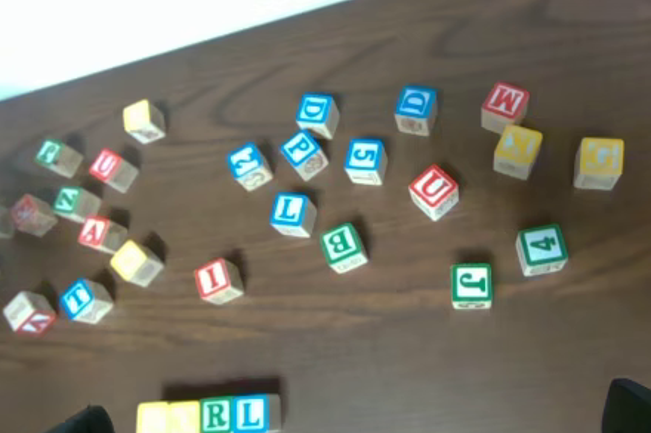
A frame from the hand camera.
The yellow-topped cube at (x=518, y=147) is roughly three centimetres across.
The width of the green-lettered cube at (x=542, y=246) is three centimetres.
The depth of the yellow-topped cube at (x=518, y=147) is thirty-nine centimetres.
